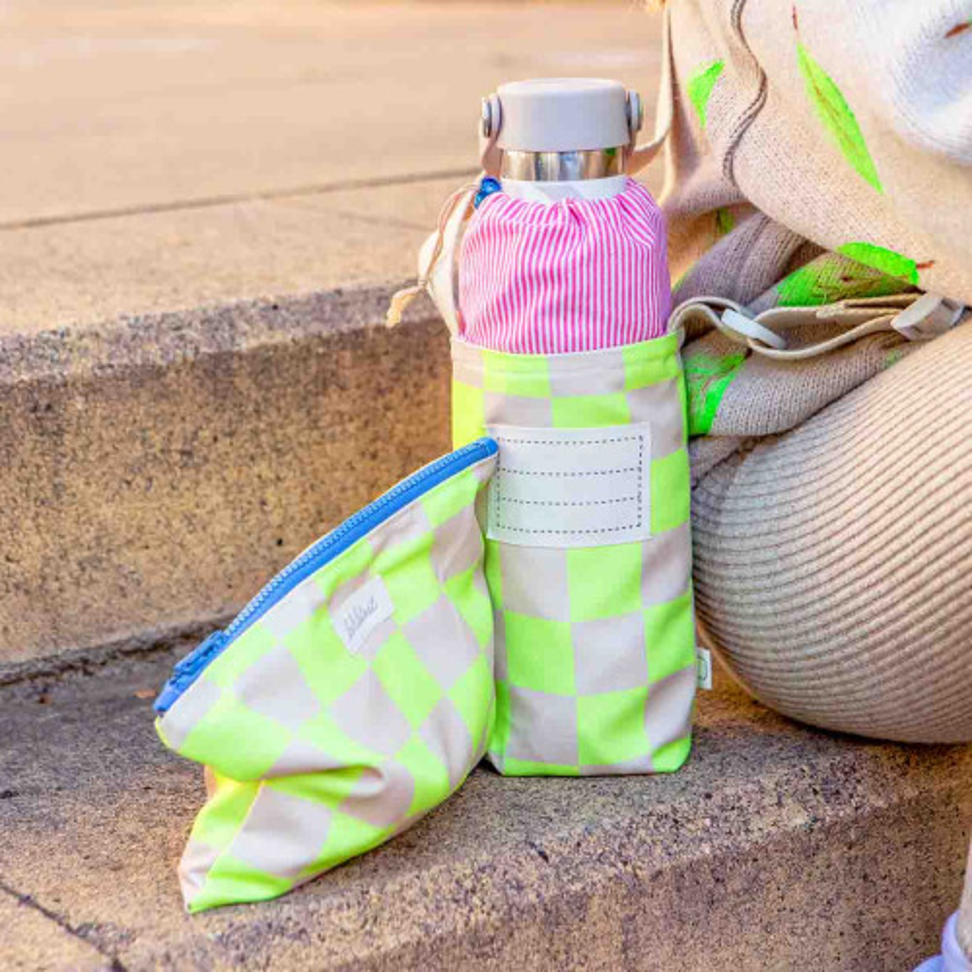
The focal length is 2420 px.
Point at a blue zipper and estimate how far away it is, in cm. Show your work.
Position in the image: (319, 560)
Edge pixels: (156, 700), (490, 440)
Apparent size = √((490 - 156)² + (700 - 440)²) = 423 px
Actual size ≈ 16.4 cm
Depth = focal length · actual size / apparent size = 2420 · 16.4 / 423 = 93.8 cm
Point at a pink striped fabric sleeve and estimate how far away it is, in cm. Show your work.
Position in the image: (564, 273)
Edge pixels: (459, 286), (667, 263)
Apparent size = √((667 - 459)² + (286 - 263)²) = 209 px
Actual size ≈ 8.4 cm
Depth = focal length · actual size / apparent size = 2420 · 8.4 / 209 = 97.3 cm
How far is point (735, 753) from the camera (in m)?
1.048
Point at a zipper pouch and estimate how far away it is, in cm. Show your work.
Position in the image: (343, 693)
Edge pixels: (199, 910), (494, 444)
Apparent size = √((494 - 199)² + (910 - 444)²) = 552 px
Actual size ≈ 21.4 cm
Depth = focal length · actual size / apparent size = 2420 · 21.4 / 552 = 93.8 cm
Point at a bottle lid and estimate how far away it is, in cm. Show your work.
Position in the image: (562, 115)
Edge pixels: (483, 115), (640, 113)
Apparent size = √((640 - 483)² + (115 - 113)²) = 157 px
Actual size ≈ 6.3 cm
Depth = focal length · actual size / apparent size = 2420 · 6.3 / 157 = 97.1 cm
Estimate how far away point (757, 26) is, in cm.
96.2
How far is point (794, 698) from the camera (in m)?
1.037
